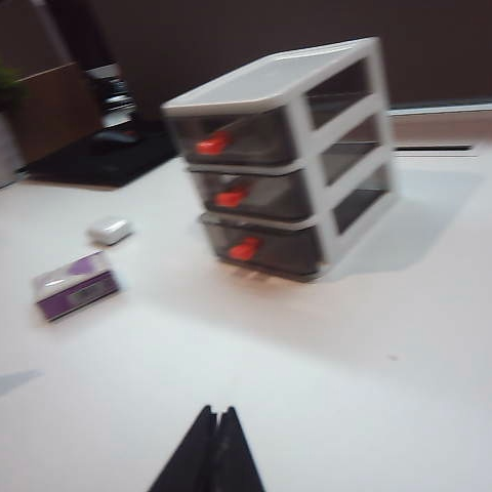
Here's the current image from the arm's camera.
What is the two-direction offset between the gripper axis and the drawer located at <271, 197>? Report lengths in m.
0.009 right, then 0.082 down
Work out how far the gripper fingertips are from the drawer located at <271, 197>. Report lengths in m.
0.289
